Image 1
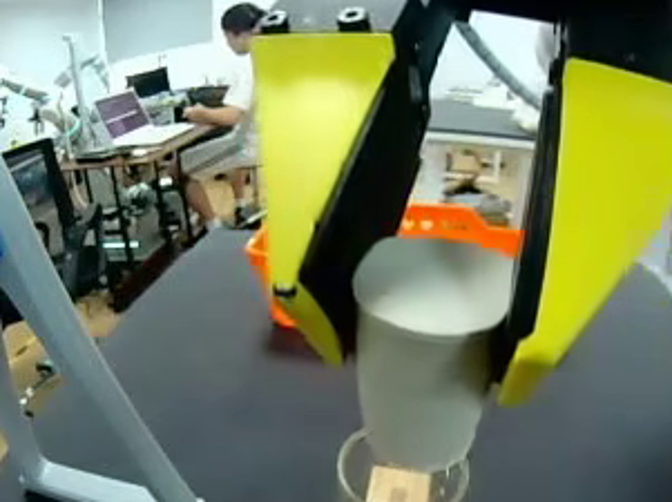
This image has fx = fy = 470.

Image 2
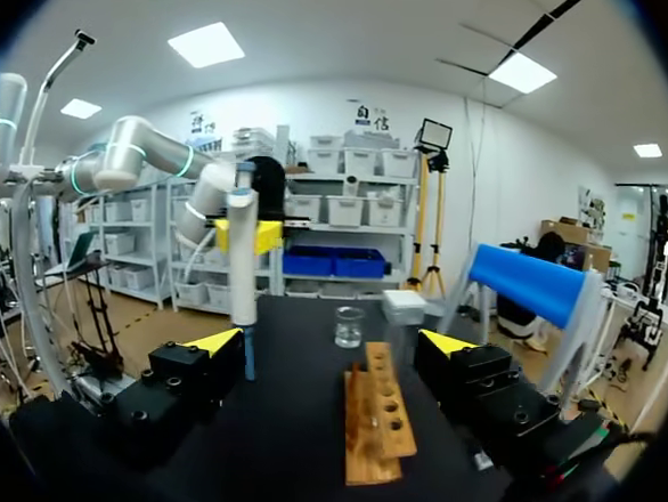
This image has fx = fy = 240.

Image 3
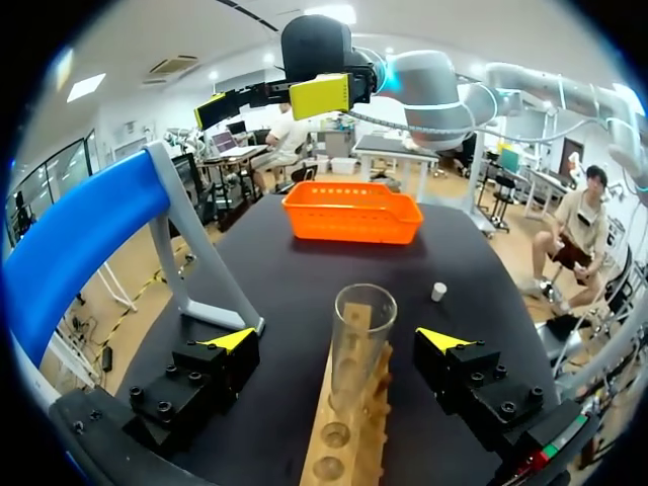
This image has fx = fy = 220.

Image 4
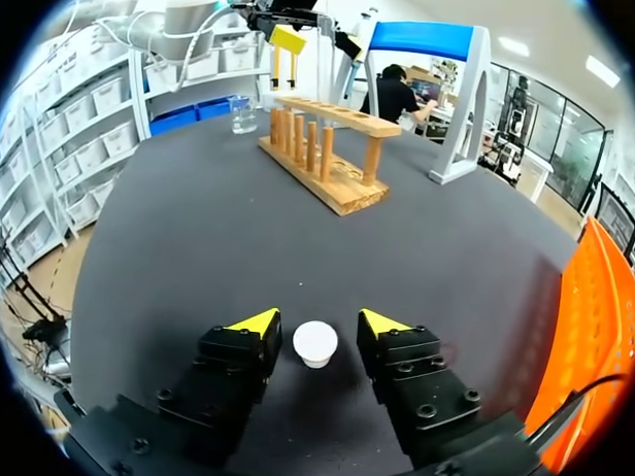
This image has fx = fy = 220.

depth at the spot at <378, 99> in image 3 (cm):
390.5
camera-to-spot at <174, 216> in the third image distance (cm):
17.2
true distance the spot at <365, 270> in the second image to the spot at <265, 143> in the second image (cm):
144.9
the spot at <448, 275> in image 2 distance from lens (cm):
253.0
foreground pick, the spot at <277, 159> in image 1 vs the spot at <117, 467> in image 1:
spot at <277, 159> in image 1
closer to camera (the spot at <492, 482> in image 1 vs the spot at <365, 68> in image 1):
spot at <365, 68> in image 1
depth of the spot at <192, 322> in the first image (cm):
49.7
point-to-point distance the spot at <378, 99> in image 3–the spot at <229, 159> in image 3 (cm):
403.1
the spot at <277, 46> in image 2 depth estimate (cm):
158.4
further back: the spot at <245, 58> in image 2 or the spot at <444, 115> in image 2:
spot at <444, 115> in image 2
